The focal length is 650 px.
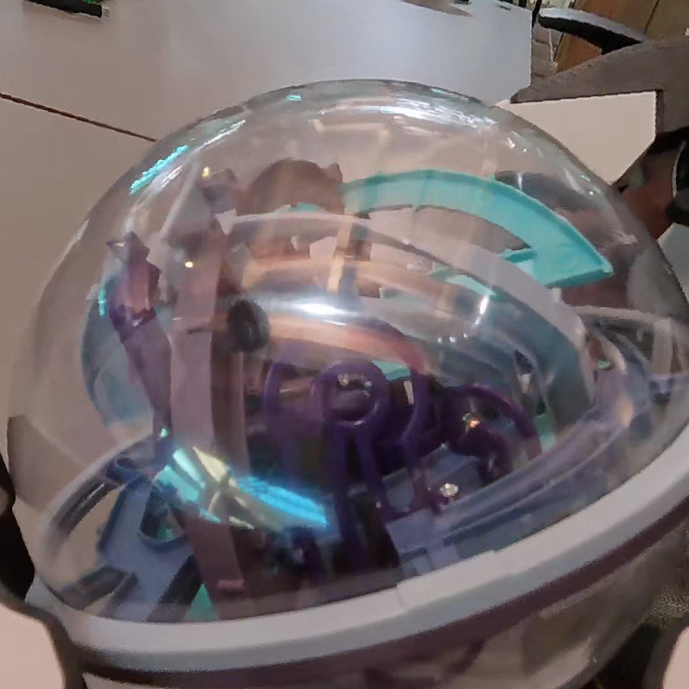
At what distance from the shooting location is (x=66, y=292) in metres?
0.13

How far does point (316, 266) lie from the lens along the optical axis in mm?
114

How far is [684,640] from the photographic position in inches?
2.75

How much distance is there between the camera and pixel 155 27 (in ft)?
2.53

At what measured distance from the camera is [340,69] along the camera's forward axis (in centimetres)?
79.4

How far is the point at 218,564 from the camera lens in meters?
0.09

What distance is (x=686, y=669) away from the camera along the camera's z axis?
6.7 centimetres

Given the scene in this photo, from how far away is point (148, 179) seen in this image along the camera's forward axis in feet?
0.43

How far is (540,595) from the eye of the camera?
0.284 ft
